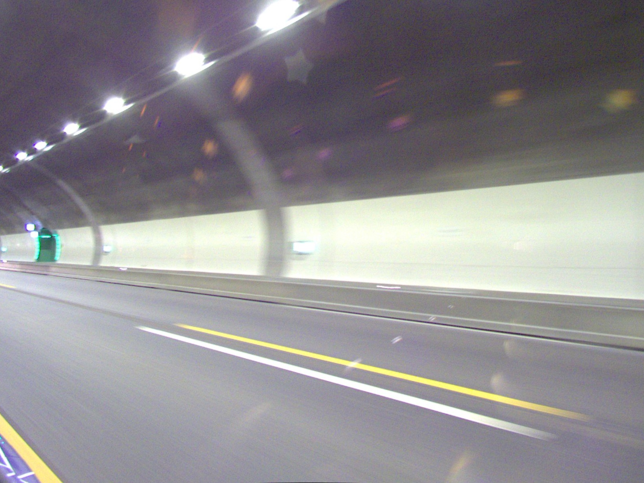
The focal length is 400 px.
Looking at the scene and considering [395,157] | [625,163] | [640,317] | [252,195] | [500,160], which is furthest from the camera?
[252,195]

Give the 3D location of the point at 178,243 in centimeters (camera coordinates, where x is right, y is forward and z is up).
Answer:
(-840, 2331, -10)

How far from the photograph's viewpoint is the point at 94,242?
1227 inches

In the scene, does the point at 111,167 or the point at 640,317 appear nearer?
the point at 640,317

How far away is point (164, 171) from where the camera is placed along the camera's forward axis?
21013mm

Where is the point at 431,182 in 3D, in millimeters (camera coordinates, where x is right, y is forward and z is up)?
(3497, 12928, 1836)

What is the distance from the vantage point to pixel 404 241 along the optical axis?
1388 cm

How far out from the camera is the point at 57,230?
3603 cm

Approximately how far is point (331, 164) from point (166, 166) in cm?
1022

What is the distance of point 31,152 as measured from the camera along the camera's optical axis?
2554 centimetres

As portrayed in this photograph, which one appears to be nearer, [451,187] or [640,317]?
[640,317]

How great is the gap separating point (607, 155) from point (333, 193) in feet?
28.0

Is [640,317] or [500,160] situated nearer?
[640,317]

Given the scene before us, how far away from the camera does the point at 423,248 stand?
13.4 m

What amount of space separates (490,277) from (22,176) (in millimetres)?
34595

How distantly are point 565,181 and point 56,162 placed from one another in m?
28.4

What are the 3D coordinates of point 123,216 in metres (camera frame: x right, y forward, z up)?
(-13.51, 27.03, 1.66)

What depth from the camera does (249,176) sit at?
17742 millimetres

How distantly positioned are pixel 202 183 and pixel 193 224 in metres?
3.14

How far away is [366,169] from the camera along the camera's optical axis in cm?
1410

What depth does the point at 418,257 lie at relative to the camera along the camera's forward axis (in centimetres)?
1347

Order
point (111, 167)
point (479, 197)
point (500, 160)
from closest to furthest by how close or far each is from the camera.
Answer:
point (500, 160) < point (479, 197) < point (111, 167)

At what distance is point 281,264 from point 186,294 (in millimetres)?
6776
